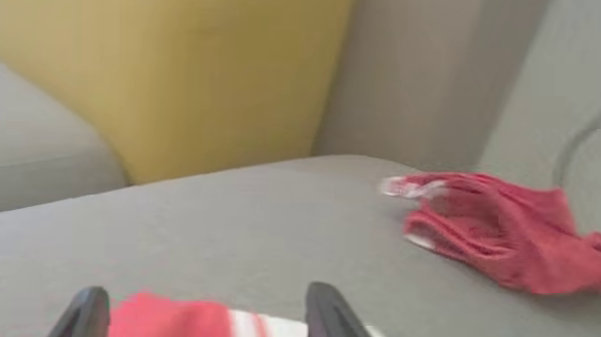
the surface at [271, 101] range from camera: 714mm.
closer: the surface at [230, 212] or the surface at [157, 60]: The surface at [230, 212].
farther target (the surface at [234, 90], the surface at [195, 239]): The surface at [234, 90].
distance between the surface at [234, 90] and the surface at [271, 101]: 76mm.
